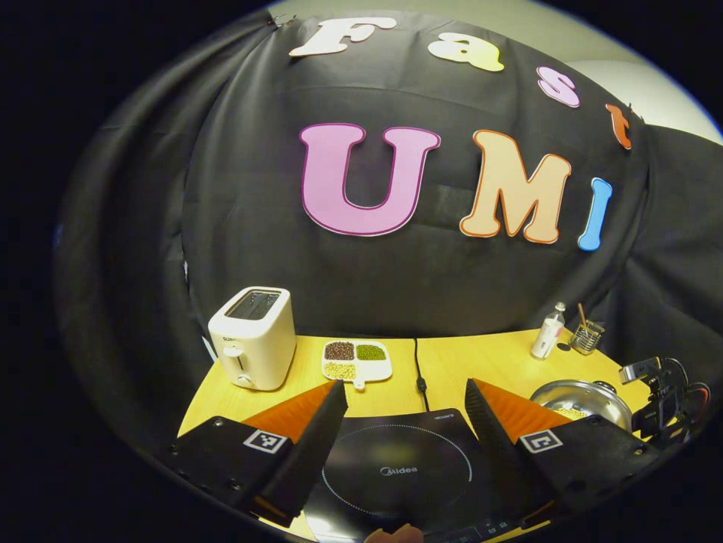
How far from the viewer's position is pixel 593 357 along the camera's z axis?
17.30 inches

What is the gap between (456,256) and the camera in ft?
1.796

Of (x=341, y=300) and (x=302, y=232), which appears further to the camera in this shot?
(x=341, y=300)

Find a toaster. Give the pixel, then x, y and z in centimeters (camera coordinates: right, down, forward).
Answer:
(253, 337), at (-18.0, 11.7, 35.1)

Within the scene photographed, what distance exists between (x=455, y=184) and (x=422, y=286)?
0.290 metres

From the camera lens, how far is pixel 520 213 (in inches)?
19.34

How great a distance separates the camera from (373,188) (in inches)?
19.49

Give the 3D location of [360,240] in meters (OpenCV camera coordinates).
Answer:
(-0.004, -0.078, 0.539)

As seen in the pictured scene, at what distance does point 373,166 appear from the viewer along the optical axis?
0.477 metres

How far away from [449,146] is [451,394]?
60.6 centimetres

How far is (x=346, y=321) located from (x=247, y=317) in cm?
28.2

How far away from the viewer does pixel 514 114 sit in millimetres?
398

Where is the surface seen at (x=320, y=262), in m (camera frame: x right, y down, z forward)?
(-0.097, -0.023, 0.560)

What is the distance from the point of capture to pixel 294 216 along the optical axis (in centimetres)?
52.2

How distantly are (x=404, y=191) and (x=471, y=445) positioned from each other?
55.1 cm

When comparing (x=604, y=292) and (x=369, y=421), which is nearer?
(x=369, y=421)

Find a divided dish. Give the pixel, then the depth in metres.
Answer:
(356, 361), 0.491 metres

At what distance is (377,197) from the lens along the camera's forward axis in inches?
19.78
